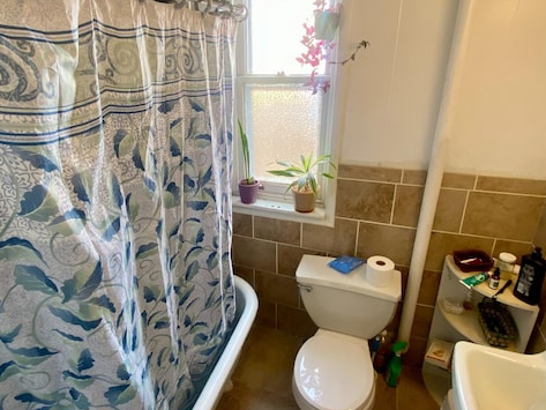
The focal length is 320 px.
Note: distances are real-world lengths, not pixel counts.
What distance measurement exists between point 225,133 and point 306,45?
0.59 meters

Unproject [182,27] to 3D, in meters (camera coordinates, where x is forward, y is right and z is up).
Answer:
(0.98, -0.29, 0.57)

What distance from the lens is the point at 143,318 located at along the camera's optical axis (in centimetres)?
103

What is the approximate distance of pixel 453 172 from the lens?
1.44 meters

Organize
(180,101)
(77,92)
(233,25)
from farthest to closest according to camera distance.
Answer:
(233,25), (180,101), (77,92)

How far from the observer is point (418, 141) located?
4.73 feet

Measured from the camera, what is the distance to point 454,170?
56.6 inches

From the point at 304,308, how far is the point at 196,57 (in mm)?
1498

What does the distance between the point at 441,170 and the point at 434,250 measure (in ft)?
1.30

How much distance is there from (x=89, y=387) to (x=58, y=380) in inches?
3.0

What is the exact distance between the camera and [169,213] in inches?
42.9

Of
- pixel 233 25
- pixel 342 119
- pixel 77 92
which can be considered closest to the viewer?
pixel 77 92

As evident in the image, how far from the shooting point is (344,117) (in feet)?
4.87

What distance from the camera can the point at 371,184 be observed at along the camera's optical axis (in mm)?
1561

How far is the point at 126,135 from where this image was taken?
82 centimetres

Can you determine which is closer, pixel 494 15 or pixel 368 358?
pixel 494 15

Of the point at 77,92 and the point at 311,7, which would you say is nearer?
the point at 77,92

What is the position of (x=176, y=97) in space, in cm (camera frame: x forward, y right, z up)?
(100, -31, 35)

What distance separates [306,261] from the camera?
169 cm

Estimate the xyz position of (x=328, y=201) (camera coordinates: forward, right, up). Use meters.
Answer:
(1.66, 0.27, 0.02)

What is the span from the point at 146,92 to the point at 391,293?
1.28 m

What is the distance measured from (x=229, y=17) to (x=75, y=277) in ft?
3.51
